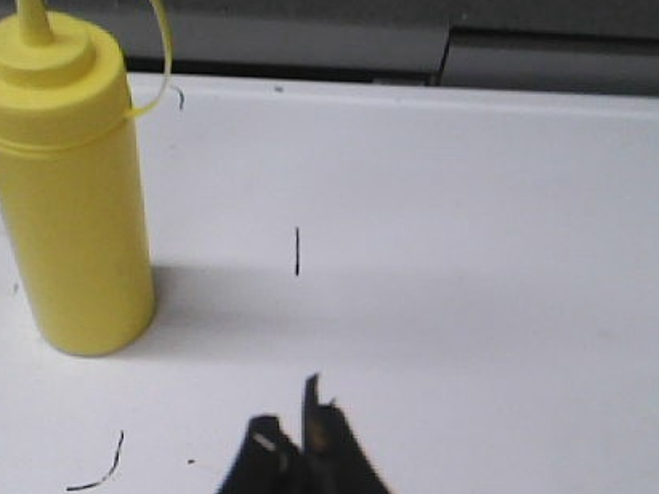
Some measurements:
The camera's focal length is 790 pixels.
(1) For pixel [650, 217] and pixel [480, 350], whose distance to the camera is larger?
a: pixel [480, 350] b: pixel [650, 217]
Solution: b
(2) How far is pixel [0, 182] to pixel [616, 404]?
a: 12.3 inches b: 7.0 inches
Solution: a
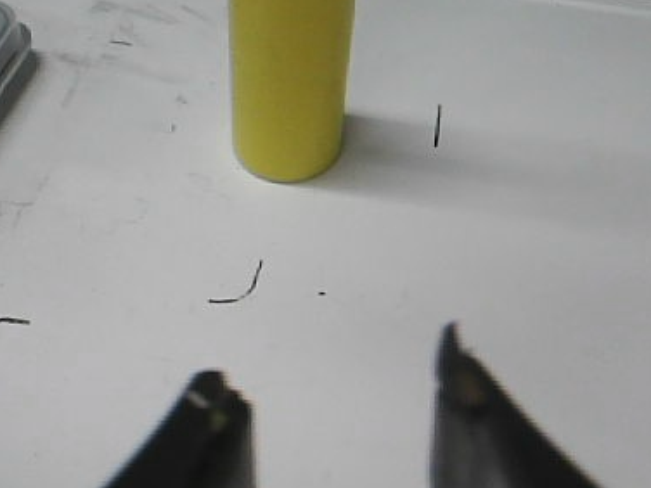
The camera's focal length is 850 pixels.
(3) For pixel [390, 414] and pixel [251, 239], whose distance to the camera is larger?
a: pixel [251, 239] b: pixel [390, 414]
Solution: a
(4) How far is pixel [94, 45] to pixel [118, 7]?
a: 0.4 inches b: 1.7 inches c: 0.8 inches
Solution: b
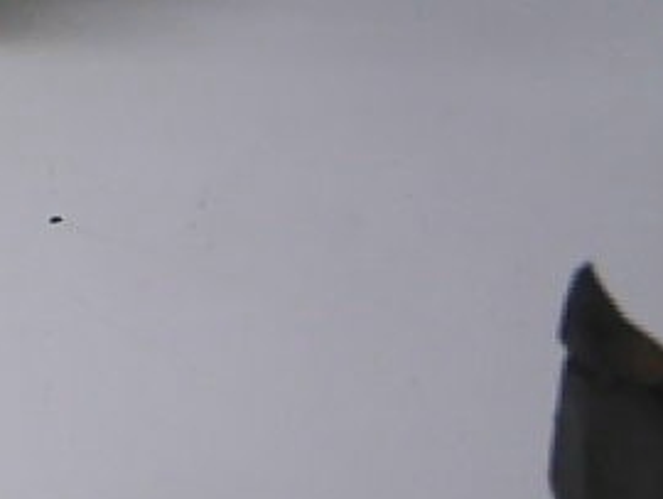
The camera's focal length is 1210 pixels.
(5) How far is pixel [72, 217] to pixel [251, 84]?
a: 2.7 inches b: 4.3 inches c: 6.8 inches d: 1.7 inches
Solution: a
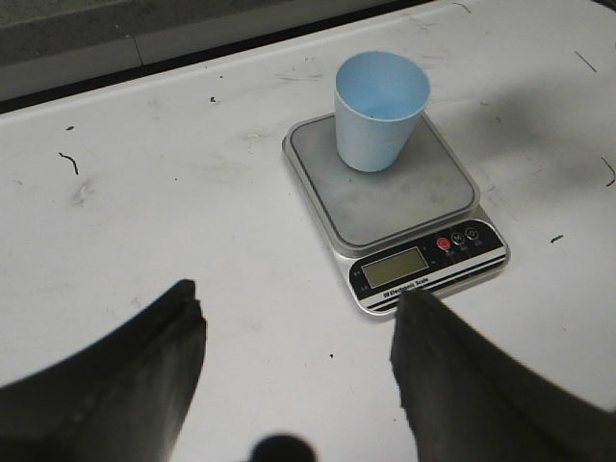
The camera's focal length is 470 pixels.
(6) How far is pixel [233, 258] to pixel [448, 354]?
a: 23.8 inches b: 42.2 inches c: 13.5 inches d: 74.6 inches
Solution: c
